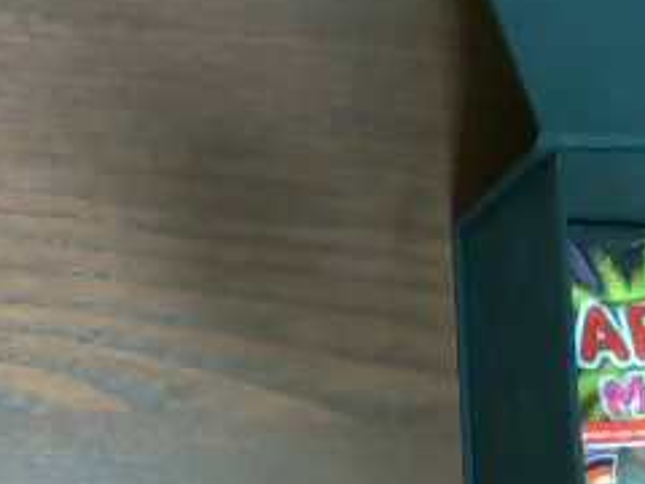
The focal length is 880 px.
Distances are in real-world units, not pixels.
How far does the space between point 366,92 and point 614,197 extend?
0.096m

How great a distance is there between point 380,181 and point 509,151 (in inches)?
1.95

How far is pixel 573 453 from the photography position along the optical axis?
224mm

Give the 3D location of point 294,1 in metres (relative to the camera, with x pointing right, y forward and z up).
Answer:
(-0.012, 0.338, 0.089)

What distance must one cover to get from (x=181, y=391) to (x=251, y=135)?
3.77 inches

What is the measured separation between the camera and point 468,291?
306mm

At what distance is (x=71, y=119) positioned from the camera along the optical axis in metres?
0.312

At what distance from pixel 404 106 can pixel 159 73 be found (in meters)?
0.090

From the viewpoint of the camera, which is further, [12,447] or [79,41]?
[79,41]

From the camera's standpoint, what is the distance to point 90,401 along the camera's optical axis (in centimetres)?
28.9

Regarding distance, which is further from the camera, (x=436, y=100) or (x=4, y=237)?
(x=436, y=100)

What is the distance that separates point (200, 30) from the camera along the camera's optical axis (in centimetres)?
32.9

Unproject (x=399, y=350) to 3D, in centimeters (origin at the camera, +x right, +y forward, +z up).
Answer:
(2.6, 31.1, -3.9)

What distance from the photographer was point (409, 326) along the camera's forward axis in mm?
314

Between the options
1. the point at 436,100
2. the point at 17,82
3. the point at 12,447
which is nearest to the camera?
the point at 12,447

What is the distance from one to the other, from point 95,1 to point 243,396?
6.11 inches

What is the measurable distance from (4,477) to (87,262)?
0.079 metres

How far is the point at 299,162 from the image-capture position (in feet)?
1.057

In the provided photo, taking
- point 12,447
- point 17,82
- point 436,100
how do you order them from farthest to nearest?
point 436,100 > point 17,82 > point 12,447

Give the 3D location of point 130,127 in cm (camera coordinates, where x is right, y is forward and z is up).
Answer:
(-7.0, 31.5, 4.1)

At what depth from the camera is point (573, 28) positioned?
280mm

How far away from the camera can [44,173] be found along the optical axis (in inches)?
12.04
